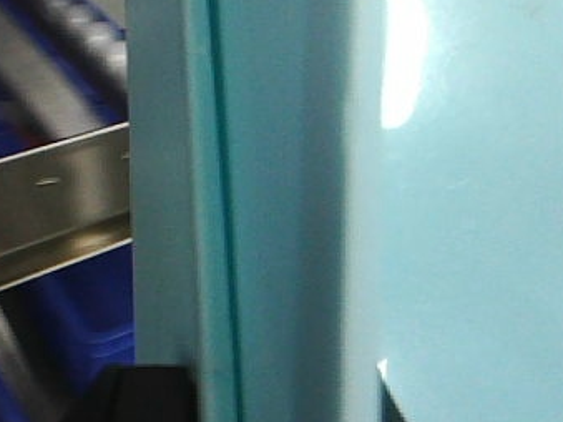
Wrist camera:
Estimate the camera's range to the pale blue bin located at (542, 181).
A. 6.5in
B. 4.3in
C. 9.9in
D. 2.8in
A
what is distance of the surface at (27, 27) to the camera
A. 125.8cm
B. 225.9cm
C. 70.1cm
C
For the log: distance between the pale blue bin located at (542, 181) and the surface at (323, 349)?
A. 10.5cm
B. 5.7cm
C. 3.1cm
A
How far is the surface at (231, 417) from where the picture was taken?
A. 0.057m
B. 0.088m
B
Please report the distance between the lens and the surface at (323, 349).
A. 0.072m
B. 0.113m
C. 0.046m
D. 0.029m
A
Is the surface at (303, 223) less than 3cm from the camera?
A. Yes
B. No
B
